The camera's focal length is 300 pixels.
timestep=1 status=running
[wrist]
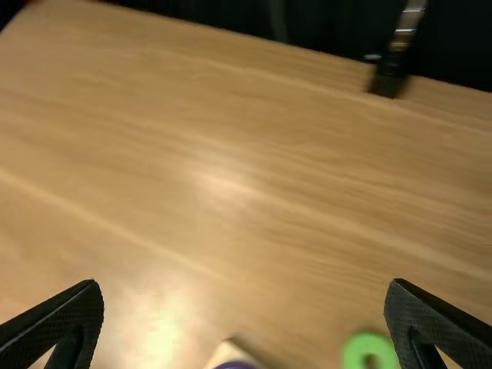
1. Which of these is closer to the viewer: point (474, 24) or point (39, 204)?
It's point (474, 24).
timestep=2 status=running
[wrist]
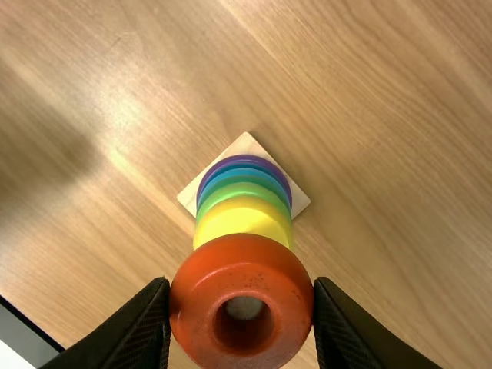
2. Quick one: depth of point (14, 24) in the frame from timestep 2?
Around 9.9 inches.
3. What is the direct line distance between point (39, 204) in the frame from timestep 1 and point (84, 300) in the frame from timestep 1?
The distance is about 15.8 inches.
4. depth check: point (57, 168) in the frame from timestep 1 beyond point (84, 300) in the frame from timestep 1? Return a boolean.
true
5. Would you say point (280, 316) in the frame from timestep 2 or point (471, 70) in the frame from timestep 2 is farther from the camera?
Point (471, 70) in the frame from timestep 2 is deeper.
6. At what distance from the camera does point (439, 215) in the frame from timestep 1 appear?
Approximately 13.2 inches.
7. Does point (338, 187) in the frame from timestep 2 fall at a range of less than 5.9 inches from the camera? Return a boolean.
false
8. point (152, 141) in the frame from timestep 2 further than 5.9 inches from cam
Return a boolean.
true
